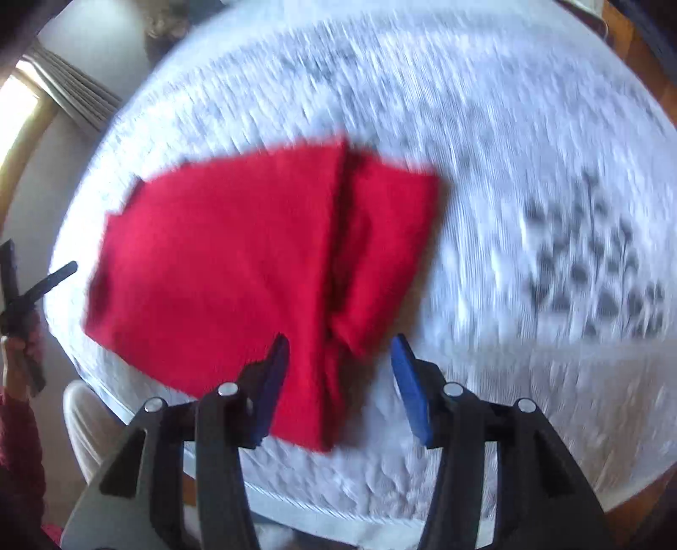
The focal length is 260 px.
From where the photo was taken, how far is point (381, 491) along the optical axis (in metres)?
0.152

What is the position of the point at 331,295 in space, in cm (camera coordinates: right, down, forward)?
(-0.6, 1.2, 19.2)

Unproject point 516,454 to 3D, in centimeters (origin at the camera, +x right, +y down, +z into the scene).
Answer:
(5.0, 4.9, 4.7)

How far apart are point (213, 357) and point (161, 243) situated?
172 mm

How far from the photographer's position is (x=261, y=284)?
0.220 meters

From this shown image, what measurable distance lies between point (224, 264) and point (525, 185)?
290mm

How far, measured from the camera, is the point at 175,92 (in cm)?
45.5

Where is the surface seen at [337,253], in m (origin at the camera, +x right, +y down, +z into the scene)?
(-0.001, -0.019, 0.202)

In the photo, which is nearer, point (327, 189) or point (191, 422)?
point (191, 422)

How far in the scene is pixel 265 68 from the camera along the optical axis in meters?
0.369

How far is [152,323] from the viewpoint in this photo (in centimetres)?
24.4

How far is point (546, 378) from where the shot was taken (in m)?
0.136

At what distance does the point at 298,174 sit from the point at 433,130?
0.145 m

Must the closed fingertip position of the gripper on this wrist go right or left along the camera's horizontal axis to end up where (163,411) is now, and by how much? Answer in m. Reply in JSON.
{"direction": "left", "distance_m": 0.057}

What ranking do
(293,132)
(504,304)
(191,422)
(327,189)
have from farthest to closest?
(293,132) → (327,189) → (504,304) → (191,422)

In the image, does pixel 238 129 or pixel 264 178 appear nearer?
pixel 264 178

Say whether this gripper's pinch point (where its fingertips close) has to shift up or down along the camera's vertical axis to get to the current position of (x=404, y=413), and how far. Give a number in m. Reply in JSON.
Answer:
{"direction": "down", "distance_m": 0.060}

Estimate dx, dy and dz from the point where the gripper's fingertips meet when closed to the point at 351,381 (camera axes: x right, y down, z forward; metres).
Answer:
(0.008, 0.040, 0.052)

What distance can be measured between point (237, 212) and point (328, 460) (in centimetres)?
25.0

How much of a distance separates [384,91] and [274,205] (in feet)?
0.668

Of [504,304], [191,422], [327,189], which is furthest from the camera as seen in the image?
[327,189]

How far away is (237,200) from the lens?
25.9cm

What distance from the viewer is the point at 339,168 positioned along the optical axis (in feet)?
0.761

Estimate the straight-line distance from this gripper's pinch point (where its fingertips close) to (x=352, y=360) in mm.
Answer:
61

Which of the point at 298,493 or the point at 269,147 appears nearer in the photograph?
the point at 298,493

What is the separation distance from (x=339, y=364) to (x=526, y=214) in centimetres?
19.1

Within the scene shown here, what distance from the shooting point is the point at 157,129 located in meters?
0.411
